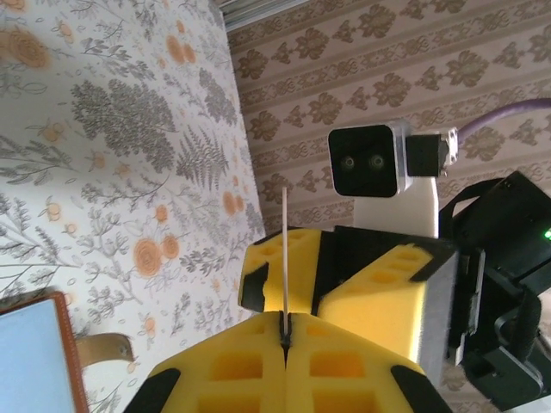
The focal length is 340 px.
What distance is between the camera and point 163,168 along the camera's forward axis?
39.5 cm

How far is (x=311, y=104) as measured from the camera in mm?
707

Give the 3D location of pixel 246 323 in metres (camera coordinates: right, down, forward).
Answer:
(-0.008, 0.029, 0.083)

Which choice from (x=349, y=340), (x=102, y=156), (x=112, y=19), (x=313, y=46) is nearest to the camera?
(x=349, y=340)

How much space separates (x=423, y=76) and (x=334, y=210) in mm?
310

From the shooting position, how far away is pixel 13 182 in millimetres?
230

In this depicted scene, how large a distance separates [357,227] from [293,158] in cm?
53.3

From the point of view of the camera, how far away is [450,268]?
13.5 centimetres

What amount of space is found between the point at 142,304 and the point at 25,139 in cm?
17.2

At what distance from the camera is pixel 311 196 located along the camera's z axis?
71.1 cm

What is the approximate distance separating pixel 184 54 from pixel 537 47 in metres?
0.60

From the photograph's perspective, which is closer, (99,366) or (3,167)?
(3,167)

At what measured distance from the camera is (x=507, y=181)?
215mm

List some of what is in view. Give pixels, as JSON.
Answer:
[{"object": "card", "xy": [284, 259]}]

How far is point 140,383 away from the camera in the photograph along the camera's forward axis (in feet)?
0.99

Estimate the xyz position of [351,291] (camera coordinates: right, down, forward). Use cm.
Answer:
(2.6, 3.0, 11.8)

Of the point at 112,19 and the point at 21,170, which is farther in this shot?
the point at 112,19

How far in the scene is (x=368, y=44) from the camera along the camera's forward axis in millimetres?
667
